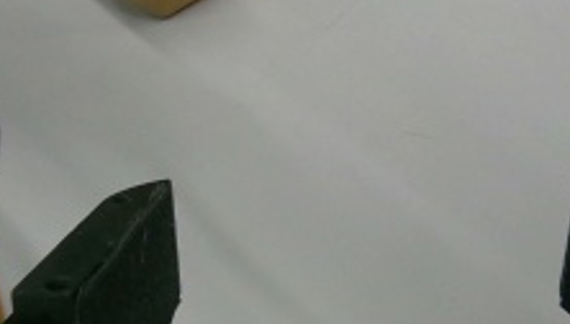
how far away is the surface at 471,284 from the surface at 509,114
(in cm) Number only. 10.6
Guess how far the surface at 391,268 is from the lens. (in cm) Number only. 25.2
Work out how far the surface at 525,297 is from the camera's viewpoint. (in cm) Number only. 24.0
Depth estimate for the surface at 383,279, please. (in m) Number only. 0.249
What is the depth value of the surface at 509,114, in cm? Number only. 30.0
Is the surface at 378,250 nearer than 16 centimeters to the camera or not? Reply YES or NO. NO.
